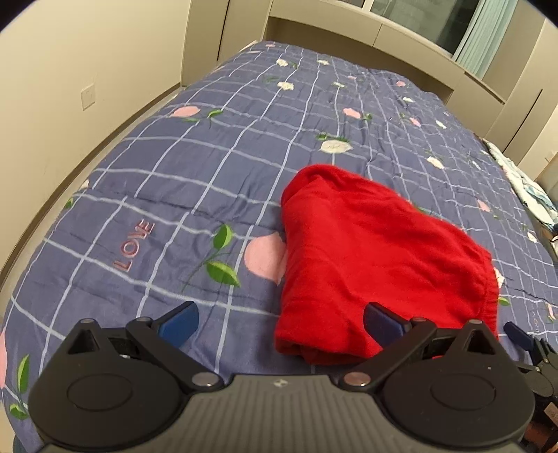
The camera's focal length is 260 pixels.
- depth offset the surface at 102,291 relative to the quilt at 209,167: -114 mm
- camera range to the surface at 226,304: 191 mm
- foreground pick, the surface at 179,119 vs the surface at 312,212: the surface at 312,212
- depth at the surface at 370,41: 1192 mm
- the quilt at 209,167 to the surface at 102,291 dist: 176 mm
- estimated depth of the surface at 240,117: 368 mm
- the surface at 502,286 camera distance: 285 mm
